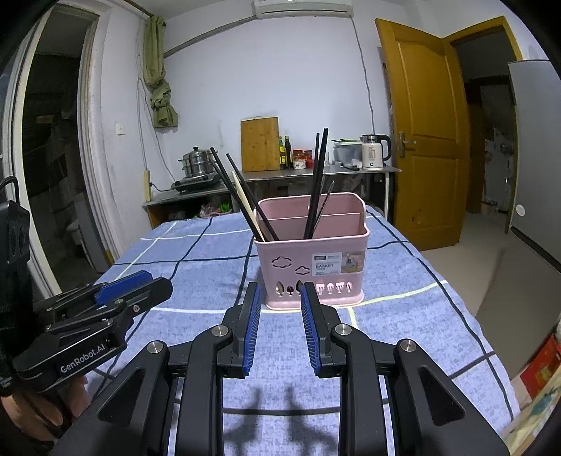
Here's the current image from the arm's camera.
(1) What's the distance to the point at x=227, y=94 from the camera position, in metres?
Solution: About 1.471 m from the camera.
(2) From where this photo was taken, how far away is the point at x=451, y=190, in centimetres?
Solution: It's about 135.2 cm away.
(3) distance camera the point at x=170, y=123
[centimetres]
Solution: 150.9 cm, roughly.
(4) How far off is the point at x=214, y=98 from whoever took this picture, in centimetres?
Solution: Its depth is about 148.2 cm.
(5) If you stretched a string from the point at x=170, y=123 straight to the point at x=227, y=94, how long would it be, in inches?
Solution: Somewhere around 21.6 in.
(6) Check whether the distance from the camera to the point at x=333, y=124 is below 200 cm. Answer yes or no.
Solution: Yes.
